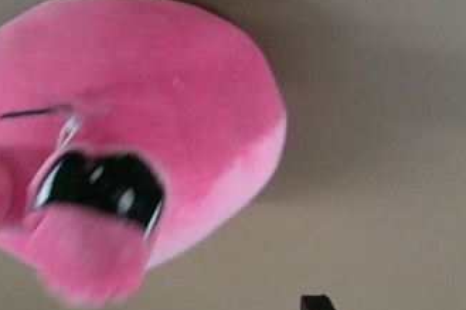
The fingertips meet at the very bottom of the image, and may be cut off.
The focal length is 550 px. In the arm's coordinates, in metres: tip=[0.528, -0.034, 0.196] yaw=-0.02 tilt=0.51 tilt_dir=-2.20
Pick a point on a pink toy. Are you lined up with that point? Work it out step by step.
Pink toy: at (159, 104)
Where the gripper would land: (255, 47)
Gap right in the picture ≈ -0.025 m
Gap up in the picture ≈ 0.013 m (as if seen from straight overhead; perspective puts the point's pixel below the landing spot)
Picture right, in the arm's axes = (cos(yaw), sin(yaw)) = (cos(-0.02), sin(-0.02)) = (1.000, -0.020)
Picture up, in the arm's axes = (-sin(yaw), cos(yaw)) = (0.020, 1.000)
Move = gap right × picture right + gap up × picture up = -0.025 × (1.000, -0.020) + 0.013 × (0.020, 1.000) = (-0.025, 0.013) m
Target = tip + move = (0.528, -0.034) + (-0.025, 0.013) = (0.503, -0.021) m
Length of the move = √((-0.025)² + 0.013²) = 0.028 m
Lined up (within 0.02 m)? 0.028 ≥ 0.02, so no
